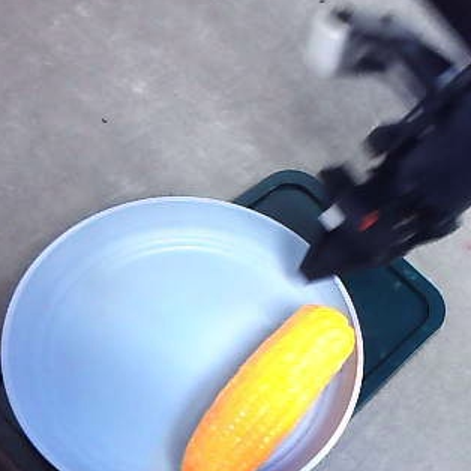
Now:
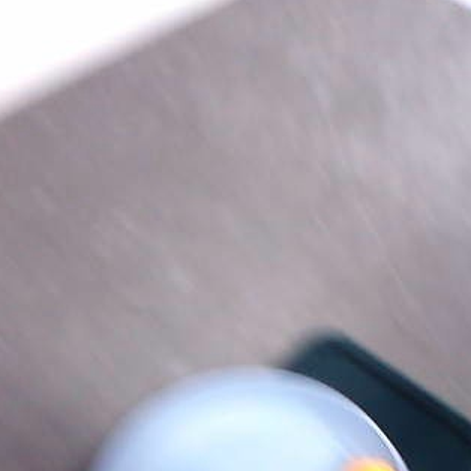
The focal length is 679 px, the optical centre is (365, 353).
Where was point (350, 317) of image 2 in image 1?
[320, 158]
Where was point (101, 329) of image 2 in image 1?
[46, 129]
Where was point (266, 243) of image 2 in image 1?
[238, 64]
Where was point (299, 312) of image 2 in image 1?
[266, 145]
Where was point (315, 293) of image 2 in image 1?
[286, 127]
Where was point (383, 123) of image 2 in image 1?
out of view
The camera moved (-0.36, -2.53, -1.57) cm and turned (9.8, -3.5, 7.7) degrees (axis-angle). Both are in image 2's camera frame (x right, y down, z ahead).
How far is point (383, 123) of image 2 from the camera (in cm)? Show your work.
In image 1: out of view, so can't triangulate
Depth ≈ 74.8 cm
